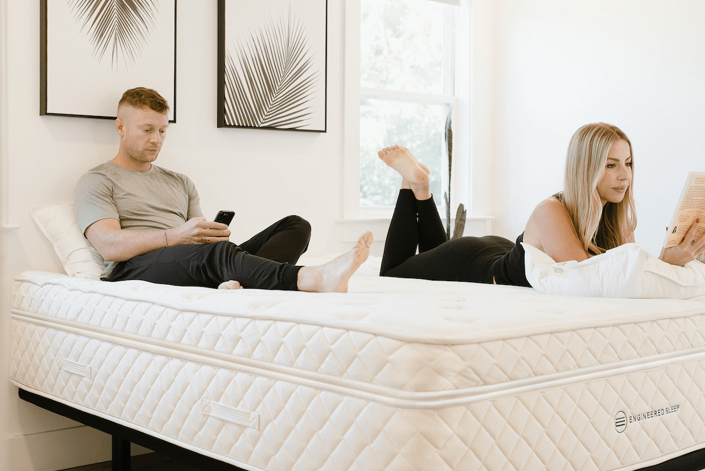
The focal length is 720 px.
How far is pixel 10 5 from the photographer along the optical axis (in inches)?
108

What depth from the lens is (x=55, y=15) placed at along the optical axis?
9.32 feet

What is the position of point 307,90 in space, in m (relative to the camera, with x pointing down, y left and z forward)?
(-0.73, 0.23, 3.65)

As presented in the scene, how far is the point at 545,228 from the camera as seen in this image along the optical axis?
2.25 meters

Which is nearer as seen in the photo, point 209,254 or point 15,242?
point 209,254

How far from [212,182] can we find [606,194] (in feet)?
5.81

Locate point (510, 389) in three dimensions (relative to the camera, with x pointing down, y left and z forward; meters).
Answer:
(0.29, -0.30, 1.36)

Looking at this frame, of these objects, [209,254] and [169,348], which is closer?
[169,348]

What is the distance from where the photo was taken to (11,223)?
2.77 metres

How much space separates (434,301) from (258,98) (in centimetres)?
198

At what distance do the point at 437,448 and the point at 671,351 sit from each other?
29.1 inches

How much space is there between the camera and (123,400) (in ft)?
6.62

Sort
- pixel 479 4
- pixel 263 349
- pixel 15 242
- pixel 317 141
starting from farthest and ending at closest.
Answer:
pixel 479 4
pixel 317 141
pixel 15 242
pixel 263 349

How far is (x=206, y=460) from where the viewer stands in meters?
1.71

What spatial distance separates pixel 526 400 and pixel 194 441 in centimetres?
81

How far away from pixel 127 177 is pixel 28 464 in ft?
3.71

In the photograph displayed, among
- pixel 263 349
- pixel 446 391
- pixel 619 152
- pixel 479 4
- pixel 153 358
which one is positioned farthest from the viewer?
pixel 479 4

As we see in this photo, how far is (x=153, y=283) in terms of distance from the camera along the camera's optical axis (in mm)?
2234

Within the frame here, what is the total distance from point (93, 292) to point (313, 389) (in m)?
1.09

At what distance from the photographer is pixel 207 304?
5.80 feet

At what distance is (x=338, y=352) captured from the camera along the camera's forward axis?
55.3 inches

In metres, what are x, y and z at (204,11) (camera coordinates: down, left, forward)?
(-1.02, 0.67, 3.29)

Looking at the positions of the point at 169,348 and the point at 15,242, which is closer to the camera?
the point at 169,348
